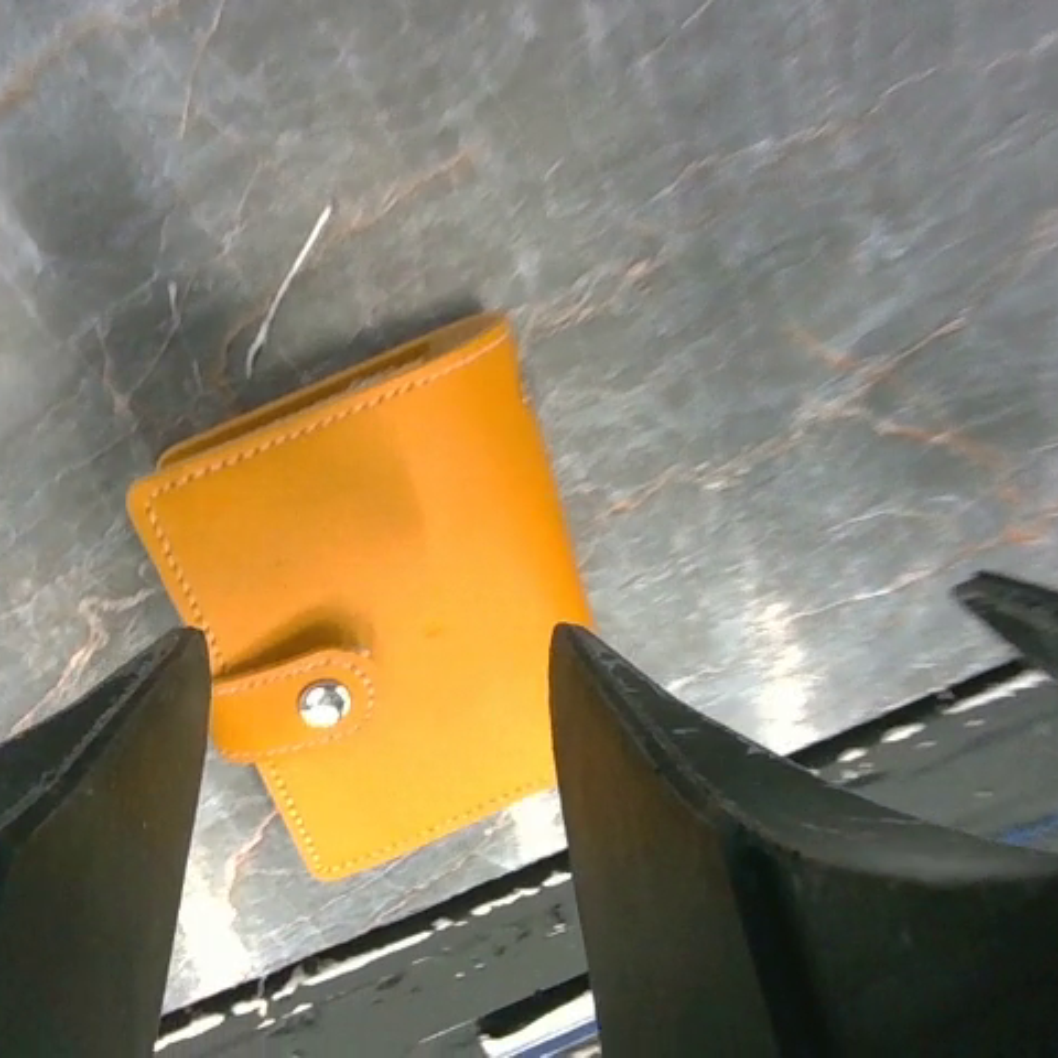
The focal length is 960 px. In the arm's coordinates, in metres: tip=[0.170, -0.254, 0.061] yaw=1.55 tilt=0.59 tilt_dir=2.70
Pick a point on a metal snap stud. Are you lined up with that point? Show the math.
Metal snap stud: at (322, 695)
Going straight down, the gripper lands at: (328, 571)
Error right in the image ≈ -0.003 m
Error up in the image ≈ -0.023 m
Image right, in the arm's axes = (cos(yaw), sin(yaw)) = (cos(1.55), sin(1.55)) = (0.021, 1.000)
Image up, in the arm's axes = (-sin(yaw), cos(yaw)) = (-1.000, 0.021)
Move = error right × image right + error up × image up = -0.003 × (0.021, 1.000) + (-0.023) × (-1.000, 0.021) = (0.023, -0.003) m
Goal = tip + move = (0.170, -0.254) + (0.023, -0.003) = (0.193, -0.257) m
Length of the move = √(0.023² + (-0.003)²) = 0.023 m
Lined up (within 0.02 m)? 0.023 ≥ 0.02, so no
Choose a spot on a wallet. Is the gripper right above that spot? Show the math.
Wallet: at (349, 527)
Going straight down, the gripper lands at: (328, 571)
Error right in the image ≈ 0.005 m
Error up in the image ≈ 0.008 m
Image right, in the arm's axes = (cos(yaw), sin(yaw)) = (cos(1.55), sin(1.55)) = (0.021, 1.000)
Image up, in the arm's axes = (-sin(yaw), cos(yaw)) = (-1.000, 0.021)
Move = error right × image right + error up × image up = 0.005 × (0.021, 1.000) + 0.008 × (-1.000, 0.021) = (-0.008, 0.005) m
Goal = tip + move = (0.170, -0.254) + (-0.008, 0.005) = (0.162, -0.249) m
Length of the move = √((-0.008)² + 0.005²) = 0.009 m
Lined up (within 0.02 m)? 0.009 < 0.02, so yes
